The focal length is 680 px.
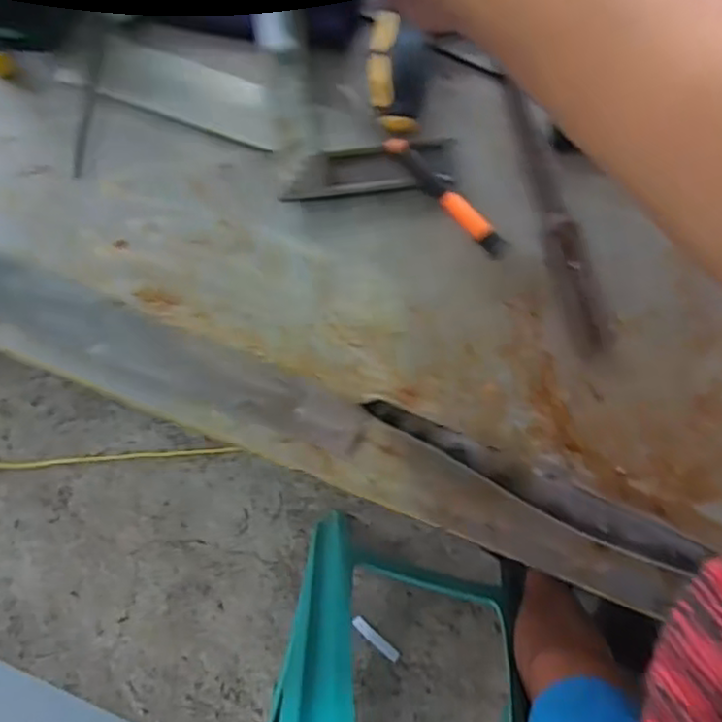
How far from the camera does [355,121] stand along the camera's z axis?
0.432 meters

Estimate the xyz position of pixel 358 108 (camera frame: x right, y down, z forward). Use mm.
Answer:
(-2, -161, 431)

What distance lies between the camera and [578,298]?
427 mm

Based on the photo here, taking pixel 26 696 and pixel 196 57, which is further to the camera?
pixel 26 696

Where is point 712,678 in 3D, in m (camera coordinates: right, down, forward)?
(0.157, 0.142, 0.301)

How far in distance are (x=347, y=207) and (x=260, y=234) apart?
61 millimetres

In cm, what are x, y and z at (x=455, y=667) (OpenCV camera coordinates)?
(17.0, 55.1, 121.6)

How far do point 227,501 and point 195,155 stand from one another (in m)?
0.890

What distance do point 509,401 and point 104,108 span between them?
331 mm

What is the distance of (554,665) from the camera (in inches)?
26.89

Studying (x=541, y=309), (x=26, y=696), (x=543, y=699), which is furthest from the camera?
(x=26, y=696)

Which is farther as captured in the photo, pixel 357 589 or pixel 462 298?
pixel 357 589

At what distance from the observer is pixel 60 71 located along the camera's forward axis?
1.479ft

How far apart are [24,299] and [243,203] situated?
0.157 metres

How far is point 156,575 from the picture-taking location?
4.120 feet

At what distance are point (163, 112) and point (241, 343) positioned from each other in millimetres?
161

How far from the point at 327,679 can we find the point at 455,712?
0.574m

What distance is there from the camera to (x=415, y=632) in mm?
1224

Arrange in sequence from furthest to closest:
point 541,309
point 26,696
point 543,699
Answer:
point 26,696
point 543,699
point 541,309

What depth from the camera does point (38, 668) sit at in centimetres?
126.1

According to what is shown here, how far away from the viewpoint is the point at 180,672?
4.125 ft

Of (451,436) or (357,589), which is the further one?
(357,589)

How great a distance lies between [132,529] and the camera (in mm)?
1256
